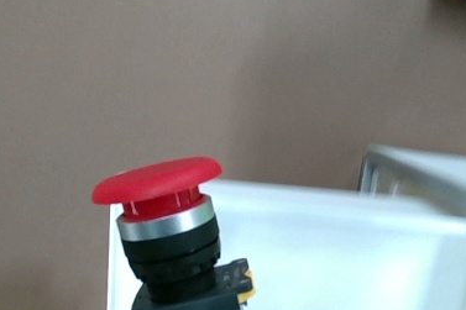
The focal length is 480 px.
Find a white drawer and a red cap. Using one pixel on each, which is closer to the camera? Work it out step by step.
White drawer: at (355, 295), depth ≈ 28.9 cm
Red cap: at (156, 184), depth ≈ 14.1 cm
Comparison: 14.1 < 28.9
Closer: red cap
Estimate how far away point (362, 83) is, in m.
0.393
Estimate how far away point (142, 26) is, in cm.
39.2
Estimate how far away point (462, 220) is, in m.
0.257
